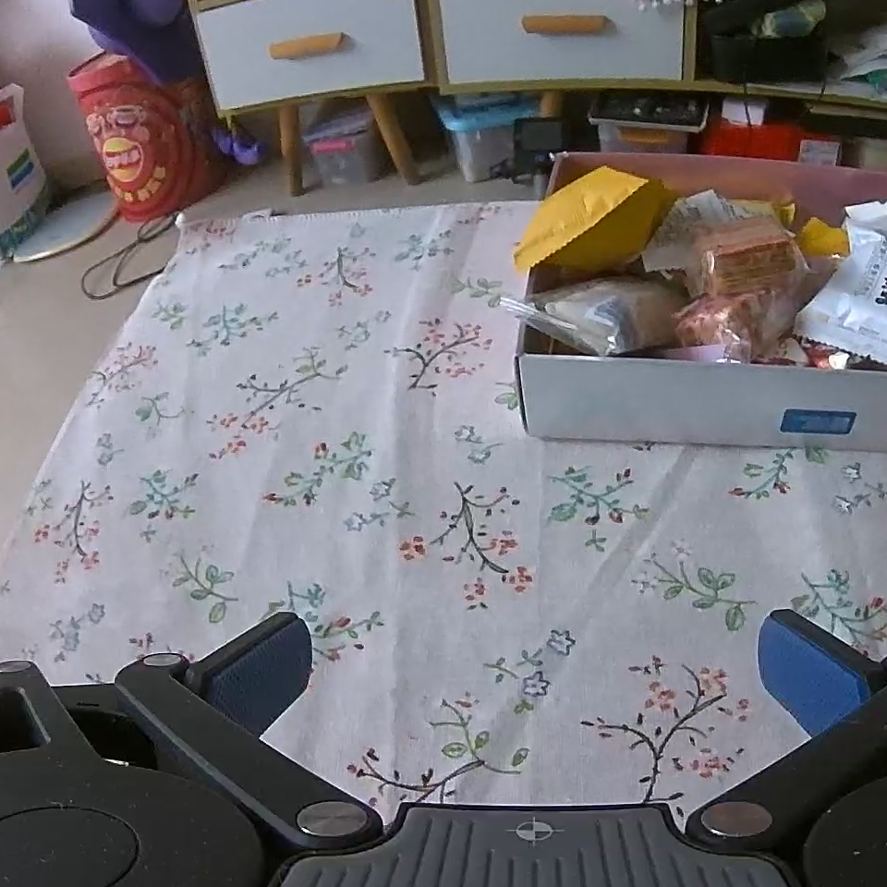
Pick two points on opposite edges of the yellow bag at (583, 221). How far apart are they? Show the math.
Actual size ≈ 5.0 cm
Endpoints: (548, 197), (637, 257)
Size in the image = √((637 − 548)² + (257 − 197)²) = 107 px
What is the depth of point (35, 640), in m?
0.240
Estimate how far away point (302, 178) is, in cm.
113.0
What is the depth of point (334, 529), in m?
0.277
